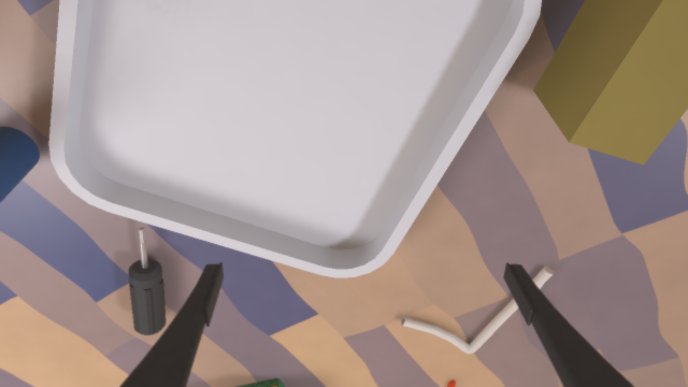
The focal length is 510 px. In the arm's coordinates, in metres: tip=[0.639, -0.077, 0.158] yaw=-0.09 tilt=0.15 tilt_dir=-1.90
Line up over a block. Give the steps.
Block: pixel (619, 76)
Spot straight below the gripper: (359, 68)
Gap right in the picture ≈ 0.098 m
Gap up in the picture ≈ 0.019 m
Picture right, in the arm's axes = (cos(yaw), sin(yaw)) = (cos(-0.09), sin(-0.09)) = (0.996, -0.090)
Picture up, in the arm's axes = (-sin(yaw), cos(yaw)) = (0.090, 0.996)
Move = gap right * picture right + gap up * picture up = 0.098 * (0.996, -0.090) + 0.019 * (0.090, 0.996) = (0.099, 0.010) m
Goal = tip + move = (0.639, -0.077) + (0.099, 0.010) = (0.738, -0.067) m
Length of the move = sqrt(0.099^2 + 0.010^2) = 0.100 m
Already lined up (within 0.02 m)? 0.100 >= 0.02, so no
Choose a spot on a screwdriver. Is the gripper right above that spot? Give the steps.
Screwdriver: pixel (146, 292)
Spot straight below the gripper: (359, 68)
Gap right in the picture ≈ -0.124 m
Gap up in the picture ≈ -0.140 m
Picture right, in the arm's axes = (cos(yaw), sin(yaw)) = (cos(-0.09), sin(-0.09)) = (0.996, -0.090)
Picture up, in the arm's axes = (-sin(yaw), cos(yaw)) = (0.090, 0.996)
Move = gap right * picture right + gap up * picture up = -0.124 * (0.996, -0.090) + (-0.140) * (0.090, 0.996) = (-0.136, -0.128) m
Goal = tip + move = (0.639, -0.077) + (-0.136, -0.128) = (0.503, -0.205) m
Length of the move = sqrt((-0.136)^2 + (-0.128)^2) = 0.187 m
Lined up (within 0.02 m)? 0.187 >= 0.02, so no
